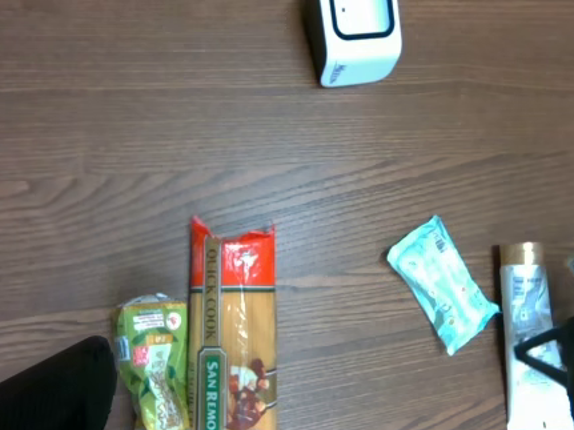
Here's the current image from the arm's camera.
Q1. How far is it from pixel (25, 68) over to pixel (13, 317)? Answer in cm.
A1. ~23.6 cm

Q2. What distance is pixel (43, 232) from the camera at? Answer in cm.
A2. ~42.0 cm

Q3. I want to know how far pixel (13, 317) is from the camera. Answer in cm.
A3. ~40.2 cm

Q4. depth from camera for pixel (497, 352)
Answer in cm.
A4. ~48.0 cm

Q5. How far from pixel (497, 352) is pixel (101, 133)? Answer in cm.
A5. ~49.0 cm

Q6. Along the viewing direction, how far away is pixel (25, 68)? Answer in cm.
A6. ~44.4 cm

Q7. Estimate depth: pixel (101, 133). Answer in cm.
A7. ~44.6 cm

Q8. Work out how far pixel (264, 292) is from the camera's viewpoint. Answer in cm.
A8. ~40.8 cm

